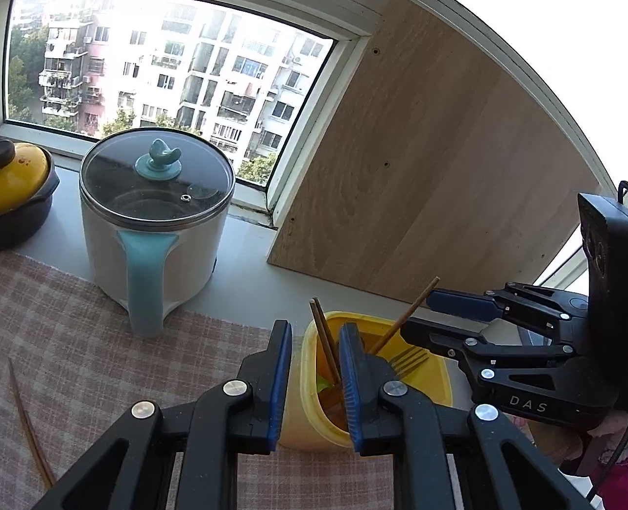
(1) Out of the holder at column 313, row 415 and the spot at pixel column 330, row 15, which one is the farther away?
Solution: The spot at pixel column 330, row 15
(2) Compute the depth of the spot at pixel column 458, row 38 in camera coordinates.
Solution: About 26.5cm
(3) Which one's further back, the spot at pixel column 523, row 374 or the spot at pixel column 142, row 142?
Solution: The spot at pixel column 142, row 142
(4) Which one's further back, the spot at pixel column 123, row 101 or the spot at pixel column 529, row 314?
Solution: The spot at pixel column 123, row 101
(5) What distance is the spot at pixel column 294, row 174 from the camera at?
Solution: About 44.4cm
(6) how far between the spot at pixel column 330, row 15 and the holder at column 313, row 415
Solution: About 40.2cm
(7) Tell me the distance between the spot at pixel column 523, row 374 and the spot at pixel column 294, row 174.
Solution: About 39.8cm
